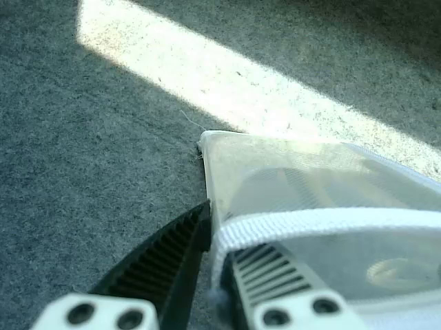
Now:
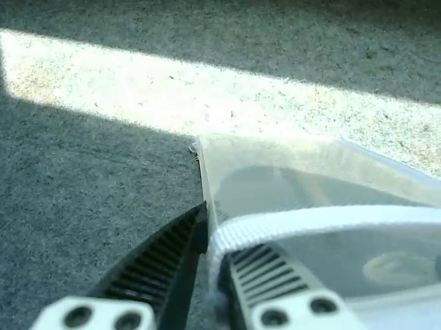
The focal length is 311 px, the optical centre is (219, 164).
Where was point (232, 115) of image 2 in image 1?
[288, 127]
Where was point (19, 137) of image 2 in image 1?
[78, 90]
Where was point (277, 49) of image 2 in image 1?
[347, 75]
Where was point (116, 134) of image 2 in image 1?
[172, 114]
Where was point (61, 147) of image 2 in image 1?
[116, 111]
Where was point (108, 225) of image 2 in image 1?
[143, 199]
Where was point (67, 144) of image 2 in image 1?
[123, 110]
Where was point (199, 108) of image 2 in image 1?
[258, 111]
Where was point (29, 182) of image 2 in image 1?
[78, 137]
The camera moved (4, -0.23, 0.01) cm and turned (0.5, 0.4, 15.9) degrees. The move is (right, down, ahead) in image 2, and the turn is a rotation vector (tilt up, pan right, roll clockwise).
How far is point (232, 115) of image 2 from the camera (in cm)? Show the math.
Same point in image 1: (288, 127)
Lens distortion: small
Without the rotation = (288, 127) rotated by (-0.5, -0.4, -15.9) degrees = (273, 113)
Shift in x = 273 - 232 = 41 px
Pixels from centre = 273 - 219 = 54 px
Depth = (focal length × move right - pixels from centre × move ahead) / shift = (311 × 4 - 54 × 0.01) / 41 = (1244 - 0.54) / 41 = 1243.46 / 41 = 30.3 cm
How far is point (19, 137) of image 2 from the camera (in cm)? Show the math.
Same point in image 1: (78, 90)
Lens distortion: small
Without the rotation = (78, 90) rotated by (-0.5, -0.4, -15.9) degrees = (61, 134)
Shift in x = 61 - 19 = 42 px
Pixels from centre = 61 - 219 = -158 px
Depth = (focal length × move right - pixels from centre × move ahead) / shift = (311 × 4 - (-158) × 0.01) / 42 = (1244 - (-1.58)) / 42 = 1245.58 / 42 = 29.7 cm
